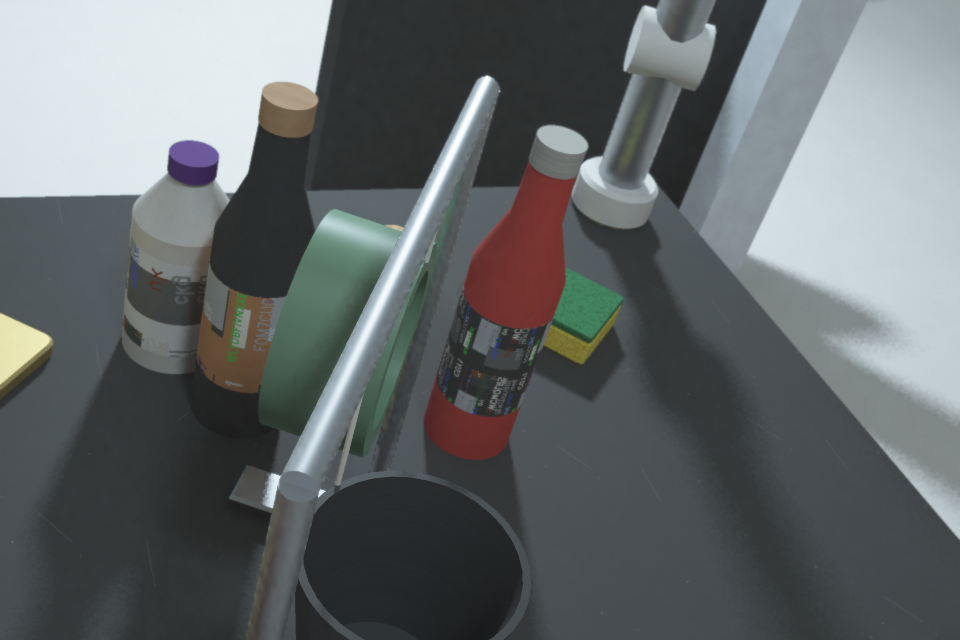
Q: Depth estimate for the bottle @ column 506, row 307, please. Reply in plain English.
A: 28.0 in or so.
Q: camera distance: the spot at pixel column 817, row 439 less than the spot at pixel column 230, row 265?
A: nope
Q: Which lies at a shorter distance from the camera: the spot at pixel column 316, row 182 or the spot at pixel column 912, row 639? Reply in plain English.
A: The closer one is the spot at pixel column 912, row 639.
